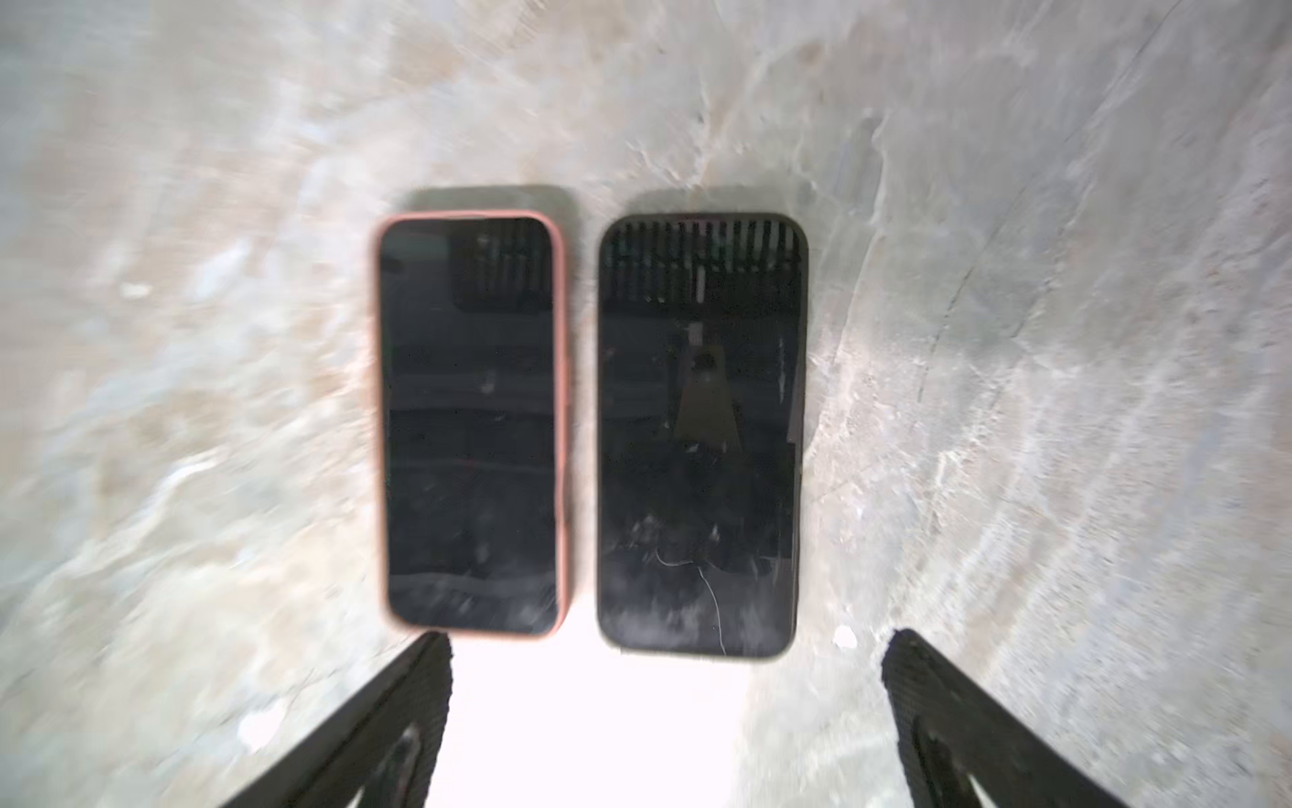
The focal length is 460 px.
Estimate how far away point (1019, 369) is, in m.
0.16
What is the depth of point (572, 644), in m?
0.18
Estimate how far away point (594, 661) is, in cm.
18.1
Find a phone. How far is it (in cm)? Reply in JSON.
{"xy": [468, 273], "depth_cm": 16.7}
